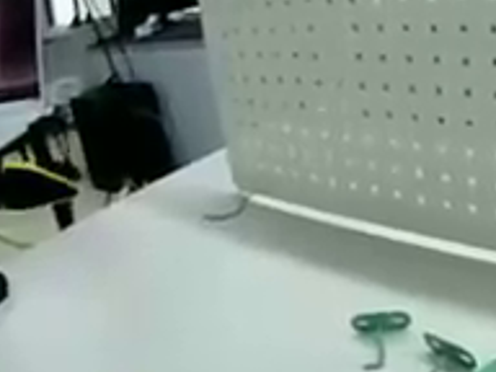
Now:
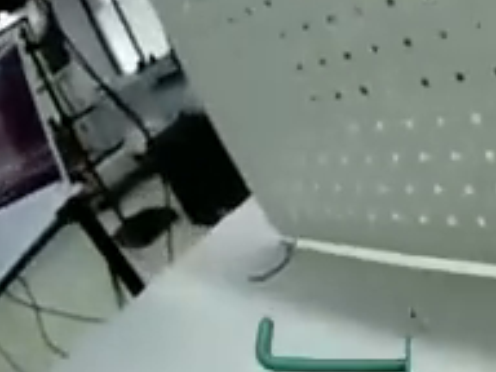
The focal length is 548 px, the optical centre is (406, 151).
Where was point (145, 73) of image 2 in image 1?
[79, 30]
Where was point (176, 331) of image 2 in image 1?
[139, 247]
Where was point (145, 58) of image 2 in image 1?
[82, 15]
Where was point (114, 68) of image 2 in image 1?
[50, 16]
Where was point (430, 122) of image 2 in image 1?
[404, 120]
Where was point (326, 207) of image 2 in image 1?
[294, 170]
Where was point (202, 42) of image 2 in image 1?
[228, 18]
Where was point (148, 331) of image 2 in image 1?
[112, 243]
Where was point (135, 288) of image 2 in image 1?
[64, 212]
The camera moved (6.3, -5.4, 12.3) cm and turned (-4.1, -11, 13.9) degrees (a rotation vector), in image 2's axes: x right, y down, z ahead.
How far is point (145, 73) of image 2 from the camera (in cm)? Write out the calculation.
In image 1: (79, 30)
Lens distortion: too large to triangulate
Depth ≈ 549.1 cm
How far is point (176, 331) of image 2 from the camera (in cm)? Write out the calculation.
In image 1: (139, 247)
Lens distortion: too large to triangulate
Depth ≈ 47.9 cm
